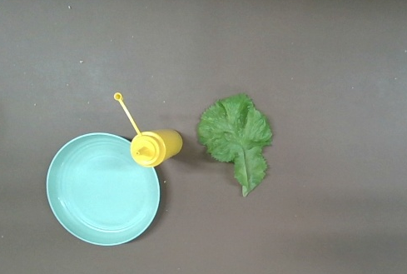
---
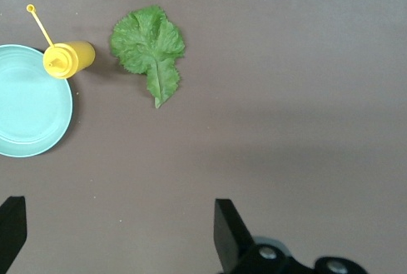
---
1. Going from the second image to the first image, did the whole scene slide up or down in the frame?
down
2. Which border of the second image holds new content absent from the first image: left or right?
right
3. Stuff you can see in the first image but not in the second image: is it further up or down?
up
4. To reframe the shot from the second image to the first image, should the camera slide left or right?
left
